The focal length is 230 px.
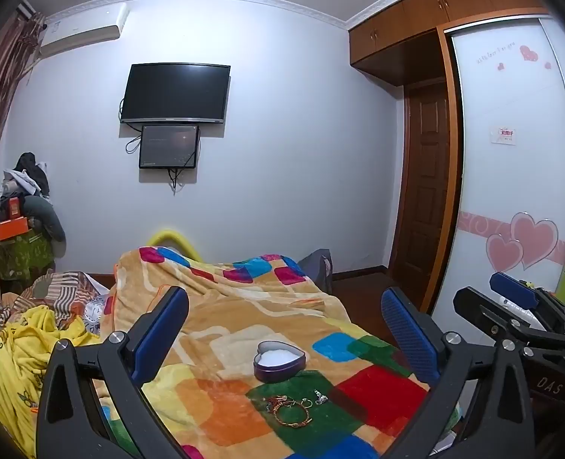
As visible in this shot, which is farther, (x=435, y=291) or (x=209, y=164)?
(x=209, y=164)

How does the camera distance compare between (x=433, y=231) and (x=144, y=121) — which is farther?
(x=433, y=231)

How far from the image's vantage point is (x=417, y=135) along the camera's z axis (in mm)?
1817

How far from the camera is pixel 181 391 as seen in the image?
0.266m

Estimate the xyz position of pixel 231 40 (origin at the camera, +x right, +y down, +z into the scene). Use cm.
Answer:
(-39.3, -142.9, 127.9)

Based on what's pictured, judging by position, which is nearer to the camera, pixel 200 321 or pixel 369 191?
pixel 200 321

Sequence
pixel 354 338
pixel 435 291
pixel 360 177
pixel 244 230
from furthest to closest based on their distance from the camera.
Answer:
pixel 360 177
pixel 244 230
pixel 435 291
pixel 354 338

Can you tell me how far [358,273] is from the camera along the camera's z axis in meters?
2.254

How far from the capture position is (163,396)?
0.245m

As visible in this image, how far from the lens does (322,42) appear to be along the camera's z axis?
1.524 m

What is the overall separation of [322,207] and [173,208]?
1.176 metres

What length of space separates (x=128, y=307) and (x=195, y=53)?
1.654m

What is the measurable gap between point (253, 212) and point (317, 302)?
106.1 cm

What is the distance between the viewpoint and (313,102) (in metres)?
1.645

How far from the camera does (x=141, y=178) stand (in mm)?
1328

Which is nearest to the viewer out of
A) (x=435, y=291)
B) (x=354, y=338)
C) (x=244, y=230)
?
(x=354, y=338)

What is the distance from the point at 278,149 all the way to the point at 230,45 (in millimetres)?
931

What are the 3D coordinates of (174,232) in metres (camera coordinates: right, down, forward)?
(-0.755, 0.022, 1.486)

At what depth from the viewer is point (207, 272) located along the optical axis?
897mm

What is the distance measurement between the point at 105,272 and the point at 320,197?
72.03 inches

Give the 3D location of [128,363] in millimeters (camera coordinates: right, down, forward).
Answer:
(-58, 51, 62)

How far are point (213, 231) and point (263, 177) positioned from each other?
0.532 metres

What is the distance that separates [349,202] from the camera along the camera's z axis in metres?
1.996
